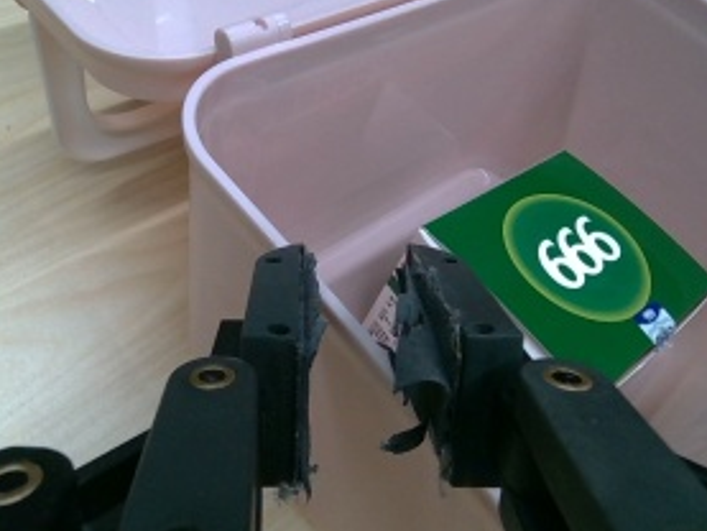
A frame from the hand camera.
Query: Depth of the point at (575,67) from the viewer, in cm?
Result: 26.2 centimeters
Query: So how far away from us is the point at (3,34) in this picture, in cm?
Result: 29.5 centimeters
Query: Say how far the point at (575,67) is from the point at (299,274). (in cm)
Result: 22.4 centimeters
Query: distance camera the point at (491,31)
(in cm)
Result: 22.0 centimeters
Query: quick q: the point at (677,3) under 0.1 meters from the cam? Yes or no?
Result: No
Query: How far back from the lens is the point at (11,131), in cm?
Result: 26.0 centimeters
